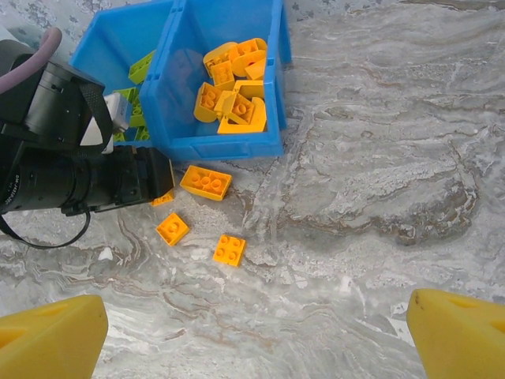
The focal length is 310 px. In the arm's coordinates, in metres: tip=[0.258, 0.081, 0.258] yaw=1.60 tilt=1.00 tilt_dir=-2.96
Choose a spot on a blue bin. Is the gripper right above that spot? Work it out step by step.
Blue bin: at (183, 29)
Going straight down, the gripper lands at: (316, 352)
Gap right in the picture ≈ -0.128 m
Gap up in the picture ≈ 0.401 m
Picture right, in the arm's axes = (cos(yaw), sin(yaw)) = (cos(1.60), sin(1.60)) = (-0.029, 1.000)
Picture up, in the arm's axes = (-sin(yaw), cos(yaw)) = (-1.000, -0.029)
Move = gap right × picture right + gap up × picture up = -0.128 × (-0.029, 1.000) + 0.401 × (-1.000, -0.029) = (-0.397, -0.140) m
New position = tip + move = (0.258, 0.081) + (-0.397, -0.140) = (-0.139, -0.059) m
Distance to move = √((-0.397)² + (-0.140)²) = 0.421 m
Lined up (within 0.02 m)? 0.421 ≥ 0.02, so no
